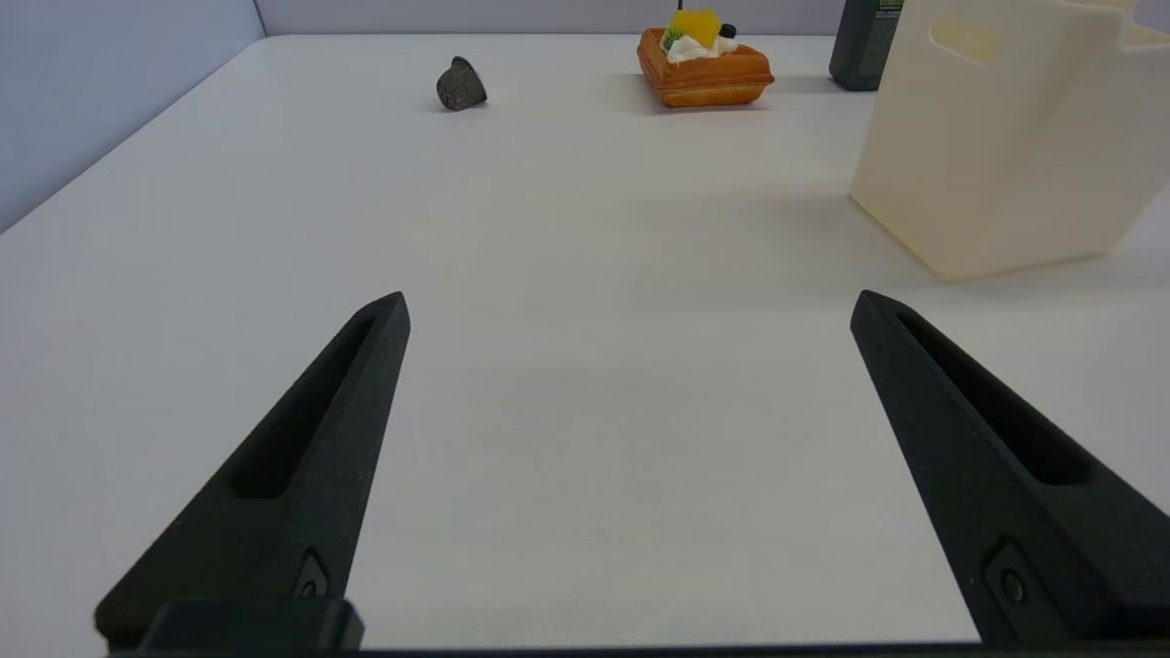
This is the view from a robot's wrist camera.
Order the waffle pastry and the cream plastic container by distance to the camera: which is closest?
cream plastic container
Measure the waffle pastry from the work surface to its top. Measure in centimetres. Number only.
3.3
